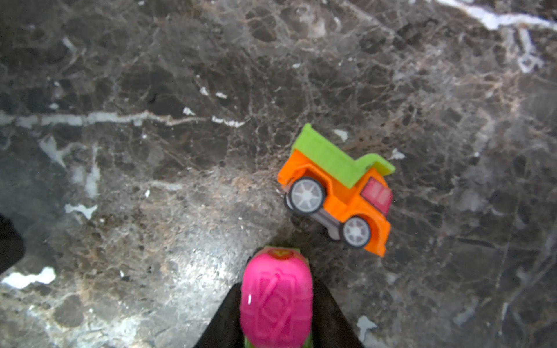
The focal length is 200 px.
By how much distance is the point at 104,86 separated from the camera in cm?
10.7

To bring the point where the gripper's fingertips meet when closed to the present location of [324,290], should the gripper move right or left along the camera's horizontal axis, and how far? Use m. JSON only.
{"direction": "right", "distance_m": 0.021}

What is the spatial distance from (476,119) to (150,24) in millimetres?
176

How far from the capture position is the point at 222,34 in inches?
4.10

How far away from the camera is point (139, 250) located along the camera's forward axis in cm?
10.3

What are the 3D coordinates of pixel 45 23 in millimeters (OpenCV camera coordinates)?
(-129, -81, 110)

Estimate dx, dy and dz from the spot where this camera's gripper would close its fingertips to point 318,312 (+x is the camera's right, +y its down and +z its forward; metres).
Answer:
(0.015, -0.004, -0.023)

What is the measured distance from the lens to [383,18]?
0.100 m

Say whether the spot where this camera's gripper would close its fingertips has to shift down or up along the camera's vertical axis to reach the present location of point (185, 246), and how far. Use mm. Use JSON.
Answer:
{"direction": "up", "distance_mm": 17}

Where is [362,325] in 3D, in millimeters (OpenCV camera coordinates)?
(43, 68, 96)

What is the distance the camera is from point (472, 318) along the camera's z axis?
0.094 meters

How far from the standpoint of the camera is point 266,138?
102 millimetres

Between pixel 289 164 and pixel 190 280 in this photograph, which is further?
pixel 190 280

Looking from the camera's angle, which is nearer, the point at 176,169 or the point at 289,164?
the point at 289,164

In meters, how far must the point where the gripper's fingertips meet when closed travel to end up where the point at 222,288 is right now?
0.028

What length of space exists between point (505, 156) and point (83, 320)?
22.9 cm

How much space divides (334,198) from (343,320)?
0.039 m

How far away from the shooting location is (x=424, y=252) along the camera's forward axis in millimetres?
96

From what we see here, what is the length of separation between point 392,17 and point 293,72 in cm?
5.6

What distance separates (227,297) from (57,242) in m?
0.103

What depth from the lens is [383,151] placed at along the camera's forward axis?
0.322 ft

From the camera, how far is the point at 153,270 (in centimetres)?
10.3

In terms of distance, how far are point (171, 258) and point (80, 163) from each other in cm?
7.0

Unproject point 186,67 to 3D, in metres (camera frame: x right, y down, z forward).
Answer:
(-0.047, -0.056, 0.105)

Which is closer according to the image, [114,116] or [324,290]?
[324,290]
